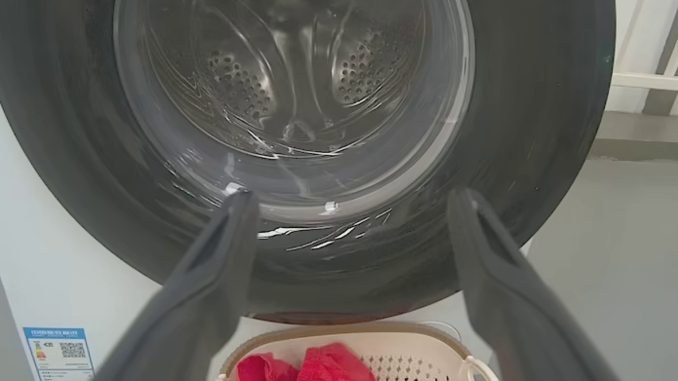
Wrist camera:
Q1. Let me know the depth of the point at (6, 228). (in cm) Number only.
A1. 47.7

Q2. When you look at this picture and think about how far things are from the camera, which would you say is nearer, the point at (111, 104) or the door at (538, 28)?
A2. door at (538, 28)

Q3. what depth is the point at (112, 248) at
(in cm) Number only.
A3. 45.7

